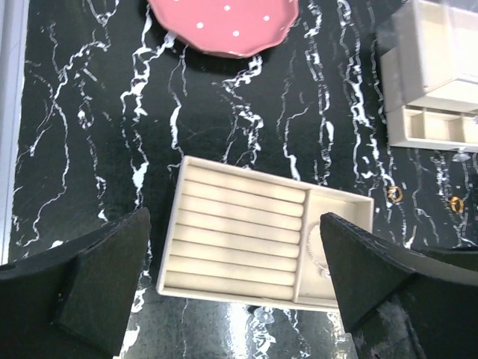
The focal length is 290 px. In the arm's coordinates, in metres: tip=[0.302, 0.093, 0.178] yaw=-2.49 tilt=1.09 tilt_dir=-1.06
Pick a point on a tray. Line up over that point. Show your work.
Tray: pixel (239, 232)
Going straight down, the gripper lands at: (196, 230)
Gap right in the image ≈ 0.046 m
Gap up in the image ≈ -0.001 m
Image right, in the arm's axes = (cos(yaw), sin(yaw)) = (cos(-2.49), sin(-2.49)) = (-0.795, -0.606)
Image up, in the arm's axes = (-sin(yaw), cos(yaw)) = (0.606, -0.795)
Move = gap right × image right + gap up × image up = 0.046 × (-0.795, -0.606) + (-0.001) × (0.606, -0.795) = (-0.037, -0.027) m
New position = tip + move = (0.302, 0.093) + (-0.037, -0.027) = (0.265, 0.066) m
Length of the move = √((-0.037)² + (-0.027)²) = 0.046 m
Lined up before the move (within 0.02 m)? 0.046 ≥ 0.02, so no
